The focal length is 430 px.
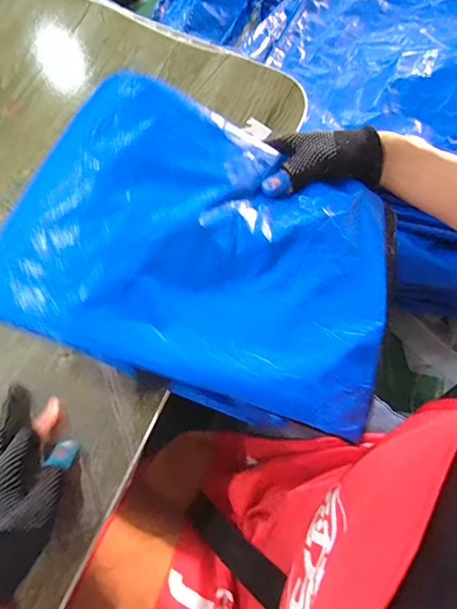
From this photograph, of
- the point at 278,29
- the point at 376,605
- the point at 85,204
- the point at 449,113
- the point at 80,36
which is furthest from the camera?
the point at 278,29

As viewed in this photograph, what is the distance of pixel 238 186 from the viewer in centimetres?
35.6

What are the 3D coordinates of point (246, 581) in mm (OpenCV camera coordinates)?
(15, 248, 422)

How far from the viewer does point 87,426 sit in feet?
1.35

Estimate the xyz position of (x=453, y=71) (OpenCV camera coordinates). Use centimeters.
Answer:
(46.4, -48.1, 86.2)

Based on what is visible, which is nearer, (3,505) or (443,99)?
(3,505)

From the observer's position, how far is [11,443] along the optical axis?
14.66 inches

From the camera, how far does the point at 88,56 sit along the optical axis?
53.1cm

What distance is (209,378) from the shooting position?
1.040 ft

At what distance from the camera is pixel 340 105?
862 millimetres

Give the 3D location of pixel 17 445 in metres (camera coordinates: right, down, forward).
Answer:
(-0.178, 0.117, 0.365)

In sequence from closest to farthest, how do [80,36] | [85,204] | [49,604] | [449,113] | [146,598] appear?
1. [85,204]
2. [49,604]
3. [146,598]
4. [80,36]
5. [449,113]

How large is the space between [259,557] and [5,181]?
0.48 m

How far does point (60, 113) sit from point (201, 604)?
56.0cm

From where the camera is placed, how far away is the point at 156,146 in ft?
1.11

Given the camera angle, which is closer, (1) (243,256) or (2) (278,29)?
(1) (243,256)

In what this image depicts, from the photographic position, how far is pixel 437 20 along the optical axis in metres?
1.00

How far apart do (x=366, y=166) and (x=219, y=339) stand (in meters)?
0.21

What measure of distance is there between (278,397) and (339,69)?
0.86m

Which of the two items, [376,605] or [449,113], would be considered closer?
[376,605]

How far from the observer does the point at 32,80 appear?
516 mm

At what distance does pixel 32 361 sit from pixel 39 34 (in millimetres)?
442

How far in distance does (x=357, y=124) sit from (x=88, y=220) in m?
0.69
